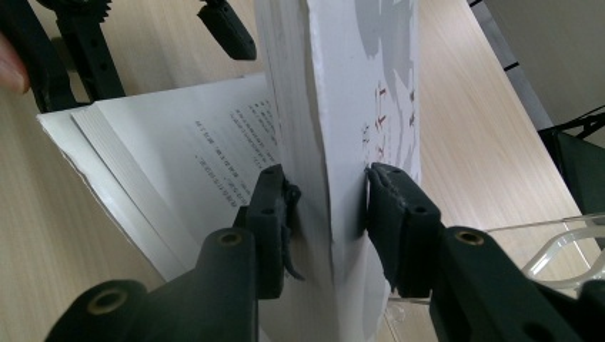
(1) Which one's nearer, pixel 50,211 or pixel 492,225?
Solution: pixel 50,211
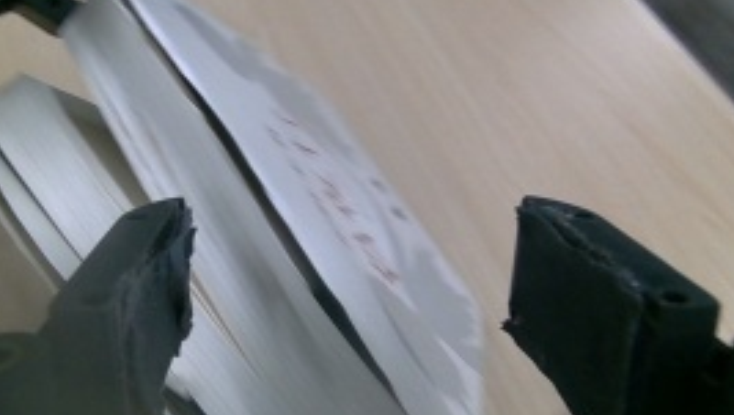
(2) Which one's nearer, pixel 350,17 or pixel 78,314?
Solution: pixel 78,314
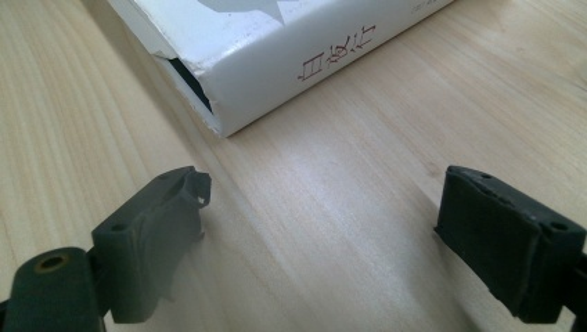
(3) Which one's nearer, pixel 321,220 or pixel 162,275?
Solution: pixel 162,275
